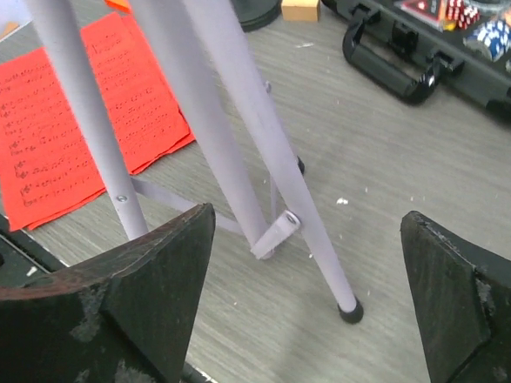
Operator: Tap the wooden cube @ 301,6 on its left side, camera view. Does the wooden cube @ 301,6 end up farther or closer, relative to the silver leg @ 73,63?
Robot: farther
Operator: To stop the silver leg @ 73,63 from being pushed sideways into the wooden cube @ 301,6, which side of the silver leg @ 73,63 should a stopper go on, right or left, as the camera sees it?
Robot: right
Operator: If the camera's near clipping plane were pushed steadily outward, which of the silver leg @ 73,63 or the wooden cube @ 301,6 would get clipped first?
Robot: the silver leg
